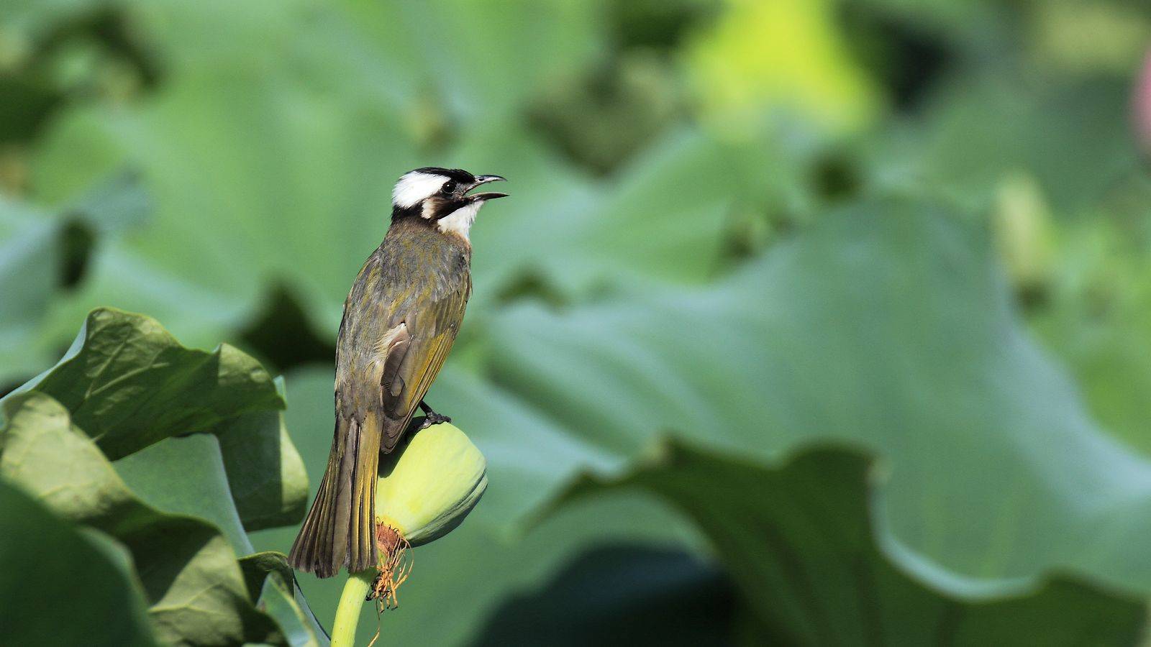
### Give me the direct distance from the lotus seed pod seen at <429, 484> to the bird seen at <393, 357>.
58 mm

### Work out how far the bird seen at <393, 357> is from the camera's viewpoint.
824 mm

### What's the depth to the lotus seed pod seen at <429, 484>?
807 mm

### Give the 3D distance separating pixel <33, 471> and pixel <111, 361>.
77 mm

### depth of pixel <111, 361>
863 mm

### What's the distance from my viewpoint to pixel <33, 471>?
803 mm

